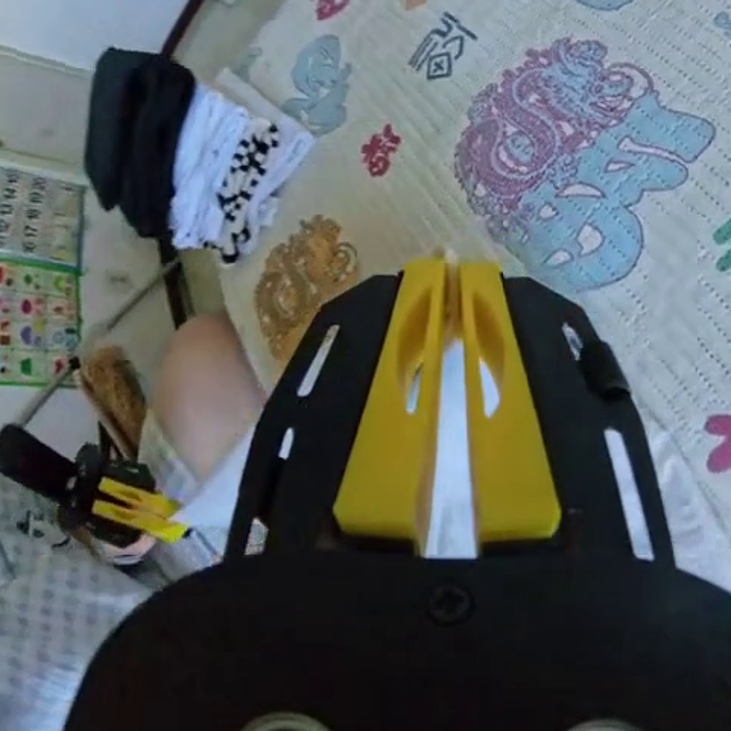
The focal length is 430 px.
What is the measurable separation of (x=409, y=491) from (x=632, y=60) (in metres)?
0.290

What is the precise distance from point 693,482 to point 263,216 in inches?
18.39

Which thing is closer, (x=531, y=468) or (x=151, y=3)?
(x=531, y=468)

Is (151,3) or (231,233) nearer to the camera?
(231,233)

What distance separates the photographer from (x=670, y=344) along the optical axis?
7.93 inches

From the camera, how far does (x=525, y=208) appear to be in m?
0.256

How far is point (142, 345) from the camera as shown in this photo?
1472 millimetres

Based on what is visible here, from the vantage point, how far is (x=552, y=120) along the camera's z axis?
9.17 inches

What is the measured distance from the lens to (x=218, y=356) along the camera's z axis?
50.2 cm

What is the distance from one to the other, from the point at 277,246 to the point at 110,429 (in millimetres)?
805

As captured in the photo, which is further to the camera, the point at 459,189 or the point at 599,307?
the point at 459,189

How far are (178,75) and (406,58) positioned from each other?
0.221m

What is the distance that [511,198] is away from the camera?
262mm

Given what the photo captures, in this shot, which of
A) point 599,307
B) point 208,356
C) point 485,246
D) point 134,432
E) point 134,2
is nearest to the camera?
point 599,307

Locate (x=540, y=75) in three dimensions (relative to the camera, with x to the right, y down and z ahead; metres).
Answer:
(0.117, -0.201, 0.233)

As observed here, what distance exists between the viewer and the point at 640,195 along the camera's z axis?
7.94 inches

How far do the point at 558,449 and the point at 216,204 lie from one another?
450 mm

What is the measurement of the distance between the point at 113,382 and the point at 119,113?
802 mm

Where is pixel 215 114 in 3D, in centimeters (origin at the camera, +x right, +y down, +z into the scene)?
(-16.5, -24.2, 37.8)

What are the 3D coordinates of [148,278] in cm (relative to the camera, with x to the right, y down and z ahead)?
(-88.9, -30.7, 162.1)

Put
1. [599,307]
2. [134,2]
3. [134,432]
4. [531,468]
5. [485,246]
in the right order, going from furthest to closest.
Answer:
[134,2]
[134,432]
[485,246]
[599,307]
[531,468]

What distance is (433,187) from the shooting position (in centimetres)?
30.9

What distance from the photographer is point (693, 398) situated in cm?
19.5
